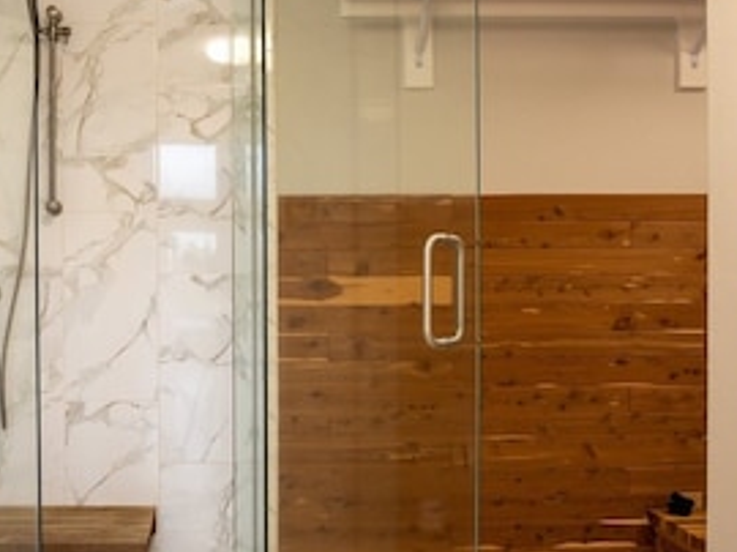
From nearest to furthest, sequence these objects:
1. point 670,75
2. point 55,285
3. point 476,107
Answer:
point 476,107, point 55,285, point 670,75

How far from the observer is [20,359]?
2.07 meters

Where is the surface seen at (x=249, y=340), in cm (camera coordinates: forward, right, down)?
(243, -34, 18)

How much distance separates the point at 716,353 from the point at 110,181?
1873mm

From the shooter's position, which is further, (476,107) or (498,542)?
(498,542)

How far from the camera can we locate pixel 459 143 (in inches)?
79.8

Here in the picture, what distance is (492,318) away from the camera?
320cm

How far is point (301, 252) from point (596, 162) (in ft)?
4.63

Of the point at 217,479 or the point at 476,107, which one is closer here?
the point at 476,107

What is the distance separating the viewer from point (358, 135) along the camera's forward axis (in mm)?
2204

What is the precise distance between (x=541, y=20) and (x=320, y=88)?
129 cm

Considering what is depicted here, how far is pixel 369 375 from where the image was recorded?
2216 millimetres

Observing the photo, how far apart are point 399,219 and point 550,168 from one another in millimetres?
1269

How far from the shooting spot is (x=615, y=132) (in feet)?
10.7

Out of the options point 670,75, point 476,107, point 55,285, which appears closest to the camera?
point 476,107

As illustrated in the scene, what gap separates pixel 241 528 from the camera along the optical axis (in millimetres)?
2510

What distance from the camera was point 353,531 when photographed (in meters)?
2.24

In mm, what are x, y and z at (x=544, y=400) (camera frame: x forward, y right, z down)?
(3219, 609, 445)

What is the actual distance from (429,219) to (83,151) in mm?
1312

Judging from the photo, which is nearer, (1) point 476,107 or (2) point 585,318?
(1) point 476,107

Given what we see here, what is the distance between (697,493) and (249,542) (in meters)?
1.67

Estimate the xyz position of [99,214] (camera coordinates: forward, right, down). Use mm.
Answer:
(2814, -893, -202)

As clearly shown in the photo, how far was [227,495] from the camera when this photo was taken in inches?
114
